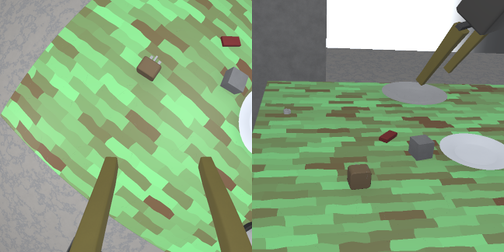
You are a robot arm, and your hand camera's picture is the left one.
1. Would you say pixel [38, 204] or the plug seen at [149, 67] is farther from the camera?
Pixel [38, 204]
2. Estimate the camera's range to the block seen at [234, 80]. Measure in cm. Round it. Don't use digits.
Thirty-eight centimetres
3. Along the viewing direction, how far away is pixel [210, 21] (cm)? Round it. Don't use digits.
Forty-two centimetres
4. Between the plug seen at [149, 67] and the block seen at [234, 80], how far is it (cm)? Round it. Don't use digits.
Twenty centimetres
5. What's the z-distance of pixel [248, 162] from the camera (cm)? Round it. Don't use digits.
Forty-three centimetres
